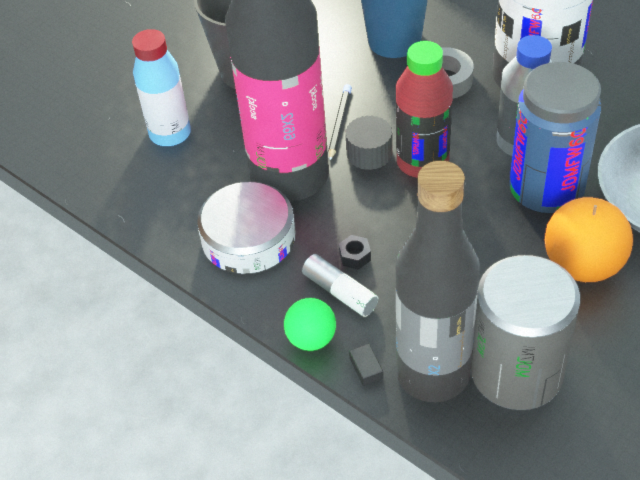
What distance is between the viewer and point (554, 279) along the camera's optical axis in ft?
2.595

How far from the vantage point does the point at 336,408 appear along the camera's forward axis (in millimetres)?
885

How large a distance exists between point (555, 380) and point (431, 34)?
18.04 inches

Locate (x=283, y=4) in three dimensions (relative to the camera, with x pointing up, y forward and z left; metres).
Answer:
(0.185, 0.847, 0.029)

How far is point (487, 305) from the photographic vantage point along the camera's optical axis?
0.780 meters

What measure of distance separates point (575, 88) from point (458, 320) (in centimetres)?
24.4

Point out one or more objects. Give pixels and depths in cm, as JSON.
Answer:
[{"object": "pencil", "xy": [339, 121], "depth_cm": 105.5}, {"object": "nut", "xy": [355, 245], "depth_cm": 95.6}]

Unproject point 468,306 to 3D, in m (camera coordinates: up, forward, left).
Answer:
(-0.048, 0.772, -0.107)

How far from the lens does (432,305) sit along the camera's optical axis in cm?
75.7

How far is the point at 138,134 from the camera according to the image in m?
1.071

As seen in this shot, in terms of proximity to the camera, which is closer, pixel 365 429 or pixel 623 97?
pixel 365 429

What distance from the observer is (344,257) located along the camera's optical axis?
37.01 inches

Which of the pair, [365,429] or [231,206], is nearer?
[365,429]

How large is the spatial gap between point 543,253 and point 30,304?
3.953ft

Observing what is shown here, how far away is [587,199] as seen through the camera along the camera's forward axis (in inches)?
35.51

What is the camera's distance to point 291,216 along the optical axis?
37.33 inches

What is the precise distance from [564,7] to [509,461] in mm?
419

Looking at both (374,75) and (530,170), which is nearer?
(530,170)
